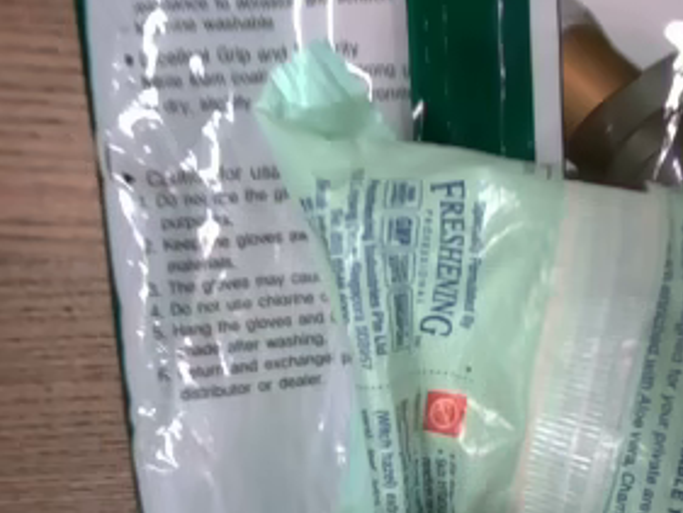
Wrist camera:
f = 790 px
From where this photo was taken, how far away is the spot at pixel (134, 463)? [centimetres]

Its depth is about 15.2 centimetres.

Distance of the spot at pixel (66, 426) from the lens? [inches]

6.2 inches from the camera.

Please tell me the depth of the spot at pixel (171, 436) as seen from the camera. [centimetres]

Approximately 14.7 centimetres.

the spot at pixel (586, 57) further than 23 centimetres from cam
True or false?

False

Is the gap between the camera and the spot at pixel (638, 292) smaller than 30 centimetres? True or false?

True

